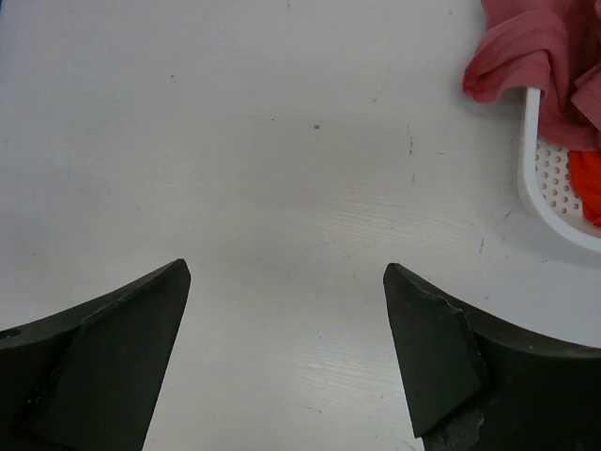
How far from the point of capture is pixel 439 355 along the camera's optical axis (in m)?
0.095

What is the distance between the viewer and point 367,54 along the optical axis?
17.07 inches

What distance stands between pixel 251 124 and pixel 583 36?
0.347m

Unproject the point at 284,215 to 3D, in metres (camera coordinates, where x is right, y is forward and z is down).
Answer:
(-0.020, 0.439, -0.019)

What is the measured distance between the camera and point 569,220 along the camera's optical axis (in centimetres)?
37.5

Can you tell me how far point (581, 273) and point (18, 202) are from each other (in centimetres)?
70.9

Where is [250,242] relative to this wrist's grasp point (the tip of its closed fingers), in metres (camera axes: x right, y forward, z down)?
(-0.055, 0.295, -0.003)

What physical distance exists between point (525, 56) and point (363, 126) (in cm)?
16.8

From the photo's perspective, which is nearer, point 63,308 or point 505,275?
point 505,275

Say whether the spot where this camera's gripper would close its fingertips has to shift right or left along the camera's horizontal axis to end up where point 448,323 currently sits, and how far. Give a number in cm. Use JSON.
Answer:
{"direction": "right", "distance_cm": 4.3}

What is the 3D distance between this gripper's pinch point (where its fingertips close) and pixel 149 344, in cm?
5.7

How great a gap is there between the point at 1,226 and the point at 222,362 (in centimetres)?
37.7

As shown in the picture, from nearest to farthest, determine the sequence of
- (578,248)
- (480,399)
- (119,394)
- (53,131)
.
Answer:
(480,399)
(119,394)
(578,248)
(53,131)

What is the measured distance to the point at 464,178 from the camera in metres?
0.404

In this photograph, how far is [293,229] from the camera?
43.6 cm

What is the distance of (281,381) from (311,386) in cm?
3.6

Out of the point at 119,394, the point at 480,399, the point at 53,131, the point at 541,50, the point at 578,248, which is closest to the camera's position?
the point at 480,399

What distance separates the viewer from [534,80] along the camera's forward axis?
0.311m

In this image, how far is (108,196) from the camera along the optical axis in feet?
1.597

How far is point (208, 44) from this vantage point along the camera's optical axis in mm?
474

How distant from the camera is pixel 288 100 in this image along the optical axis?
44.8 cm

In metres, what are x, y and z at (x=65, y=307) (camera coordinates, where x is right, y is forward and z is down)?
(-0.316, 0.488, 0.102)

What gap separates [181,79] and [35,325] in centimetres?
46.2

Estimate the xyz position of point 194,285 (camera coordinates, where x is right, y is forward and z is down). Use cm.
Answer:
(-13.1, 45.4, 6.7)

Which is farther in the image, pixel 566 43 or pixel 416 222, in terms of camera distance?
pixel 416 222

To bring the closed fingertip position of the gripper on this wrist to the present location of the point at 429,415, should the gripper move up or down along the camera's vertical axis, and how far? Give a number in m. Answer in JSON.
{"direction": "down", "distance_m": 0.035}

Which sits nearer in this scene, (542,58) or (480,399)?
(480,399)
